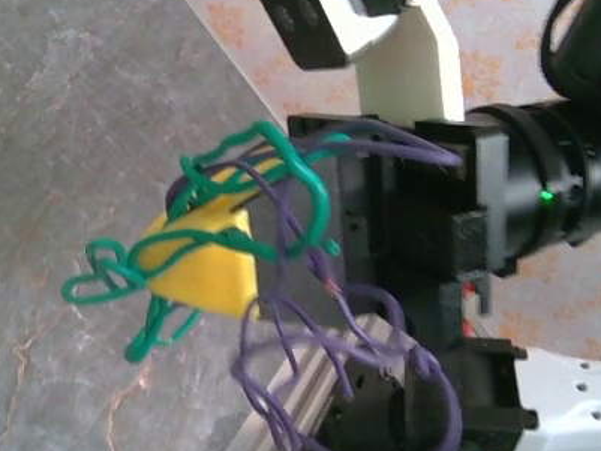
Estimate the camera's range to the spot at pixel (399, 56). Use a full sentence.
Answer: From where the picture was taken, the spot at pixel (399, 56) is about 19.8cm away.
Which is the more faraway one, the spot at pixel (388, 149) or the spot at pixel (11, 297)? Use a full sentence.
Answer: Of the spot at pixel (388, 149) and the spot at pixel (11, 297), the more distant from the viewpoint is the spot at pixel (11, 297).
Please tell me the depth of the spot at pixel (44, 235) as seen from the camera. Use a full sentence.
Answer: The depth of the spot at pixel (44, 235) is 35.8cm.
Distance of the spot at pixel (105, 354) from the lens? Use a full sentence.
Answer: The picture puts the spot at pixel (105, 354) at a depth of 35.2cm.
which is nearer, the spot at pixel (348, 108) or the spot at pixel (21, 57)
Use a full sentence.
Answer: Checking the spot at pixel (348, 108) against the spot at pixel (21, 57), the one with less depth is the spot at pixel (21, 57).
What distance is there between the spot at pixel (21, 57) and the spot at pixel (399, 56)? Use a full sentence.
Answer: The Euclidean distance from the spot at pixel (21, 57) to the spot at pixel (399, 56) measures 32.2cm.
